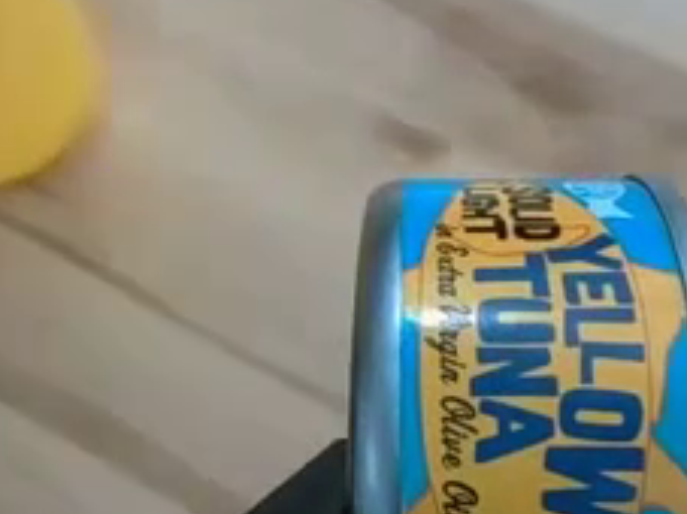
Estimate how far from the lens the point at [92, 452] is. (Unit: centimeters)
roughly 28.1 cm
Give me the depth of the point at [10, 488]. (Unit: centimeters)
roughly 28.0 cm
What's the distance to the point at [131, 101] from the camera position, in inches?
roughly 12.4 in
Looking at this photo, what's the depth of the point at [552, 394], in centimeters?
roughly 8.3 cm
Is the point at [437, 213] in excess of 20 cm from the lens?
no
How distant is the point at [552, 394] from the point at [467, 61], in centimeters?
roughly 24.1 cm
